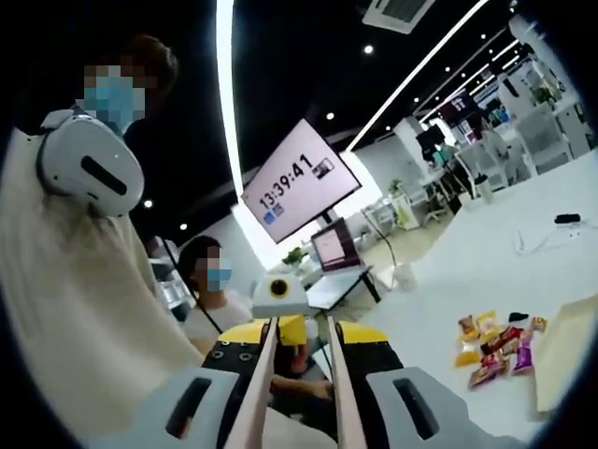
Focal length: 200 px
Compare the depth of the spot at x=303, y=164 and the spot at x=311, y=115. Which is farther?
spot at x=311, y=115
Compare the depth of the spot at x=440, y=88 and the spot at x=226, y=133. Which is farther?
spot at x=440, y=88
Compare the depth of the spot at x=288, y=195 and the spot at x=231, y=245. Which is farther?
spot at x=231, y=245
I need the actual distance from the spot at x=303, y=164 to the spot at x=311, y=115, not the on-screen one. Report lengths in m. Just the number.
3.03
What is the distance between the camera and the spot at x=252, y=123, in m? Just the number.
2.65
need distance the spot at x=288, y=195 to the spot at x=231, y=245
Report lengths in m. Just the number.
3.88
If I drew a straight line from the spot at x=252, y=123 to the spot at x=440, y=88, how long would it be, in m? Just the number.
5.28
